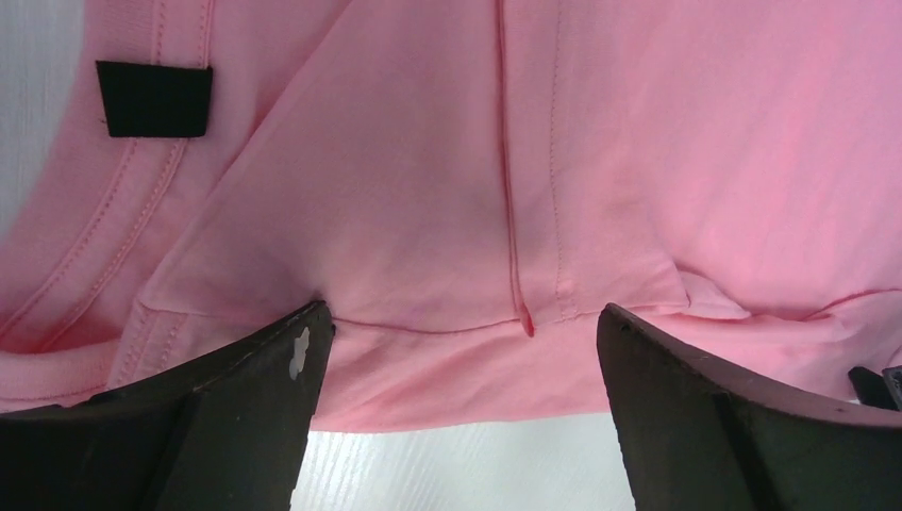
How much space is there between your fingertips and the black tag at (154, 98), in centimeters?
9.9cm

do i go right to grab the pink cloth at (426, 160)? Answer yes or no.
no

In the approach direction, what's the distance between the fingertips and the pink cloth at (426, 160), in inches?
1.2in

